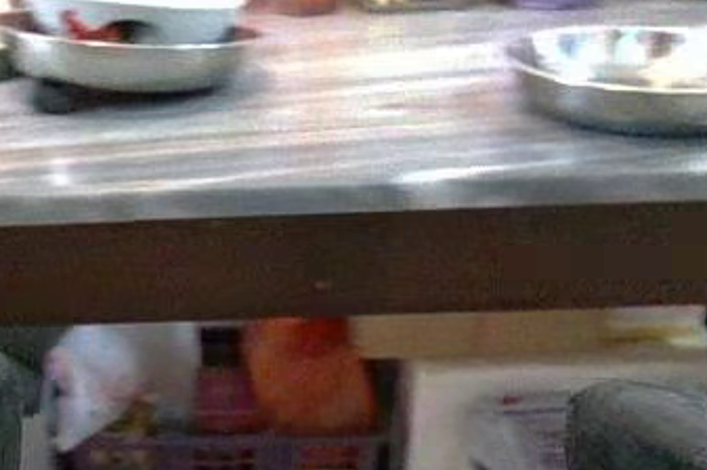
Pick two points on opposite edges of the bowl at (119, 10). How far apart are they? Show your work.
Actual size ≈ 13.6 cm
Opposite edges: (24, 3), (238, 19)
Size in pixels = √((238 - 24)² + (19 - 3)²) = 215 px
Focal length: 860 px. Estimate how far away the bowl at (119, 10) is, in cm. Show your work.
Depth = focal length · actual size / size in pixels = 860 · 13.6 / 215 = 54.4 cm
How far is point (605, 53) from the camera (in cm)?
53.9
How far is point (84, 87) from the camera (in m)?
0.529
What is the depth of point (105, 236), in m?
0.464
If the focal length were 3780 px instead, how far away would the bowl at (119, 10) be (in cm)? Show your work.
Depth = focal length · actual size / size in pixels = 3780 · 13.6 / 215 = 239.1 cm
